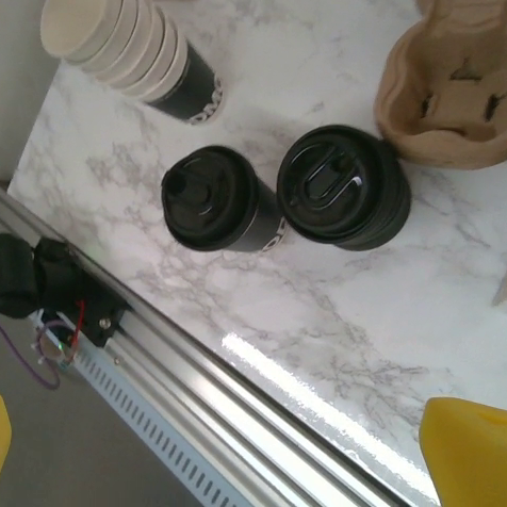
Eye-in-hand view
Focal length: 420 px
[request] Counting objects from the left edge of the photo, would the brown cup carrier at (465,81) be counted before the round black lid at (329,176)?
[reply] no
[request] If the robot collected items in top-down order as shown in the photo, which of the brown cup carrier or the round black lid would be collected earlier?
[reply] the brown cup carrier
[request] Scanning the photo from its right edge to its left, does the centre come after or before the brown cup carrier?
[reply] after
